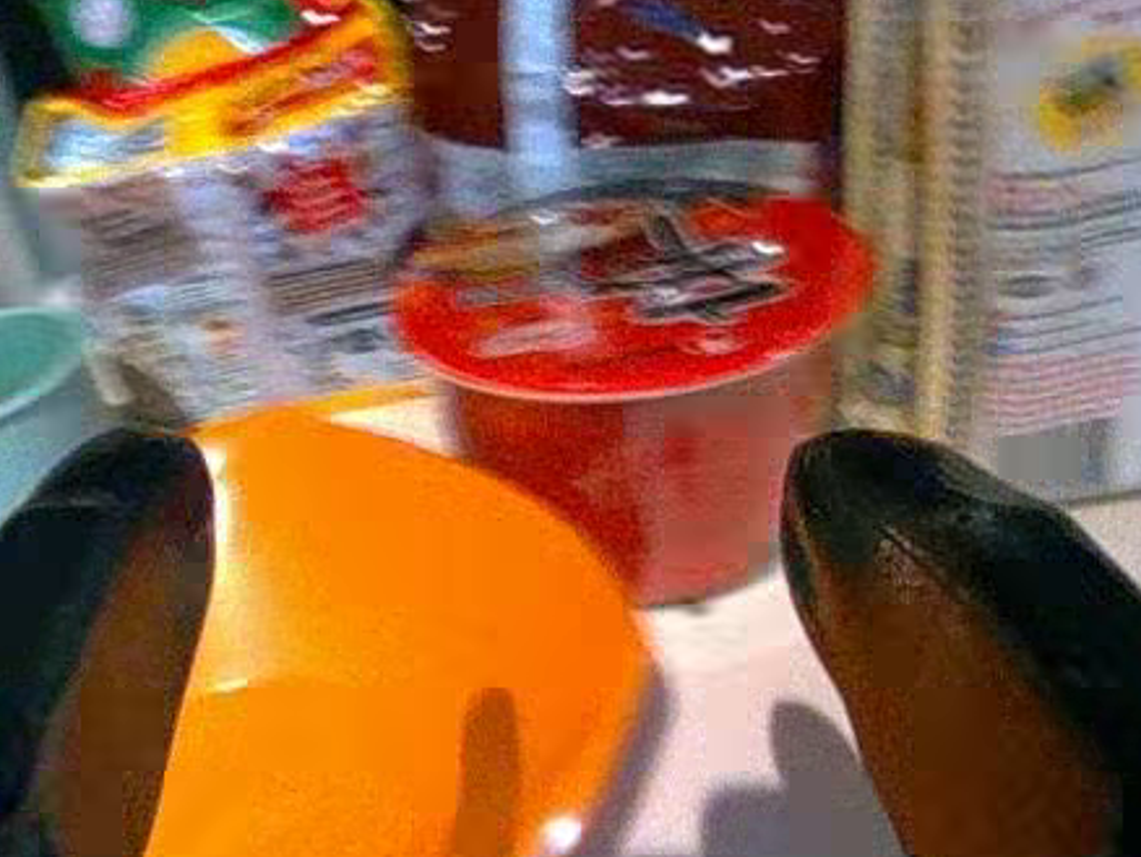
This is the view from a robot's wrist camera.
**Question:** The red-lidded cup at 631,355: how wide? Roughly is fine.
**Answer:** 97 mm

